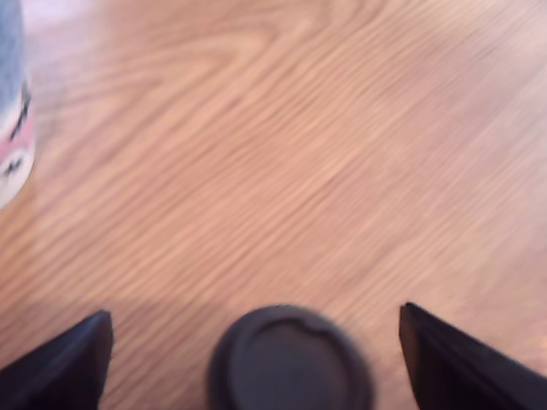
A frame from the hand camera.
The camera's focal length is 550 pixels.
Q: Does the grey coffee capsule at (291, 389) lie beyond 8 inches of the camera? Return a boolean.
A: false
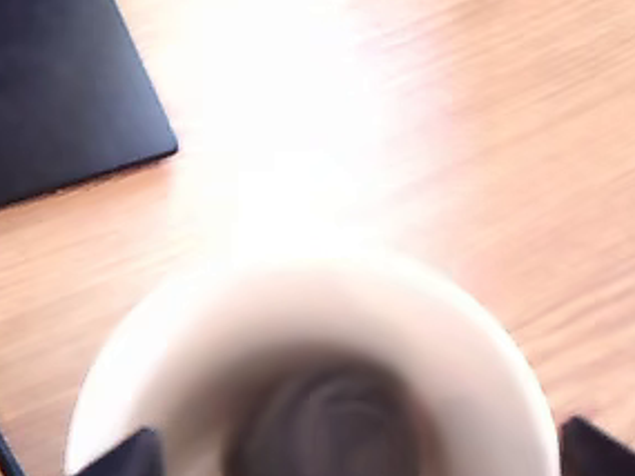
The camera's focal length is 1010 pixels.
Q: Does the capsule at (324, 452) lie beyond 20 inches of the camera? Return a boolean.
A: false
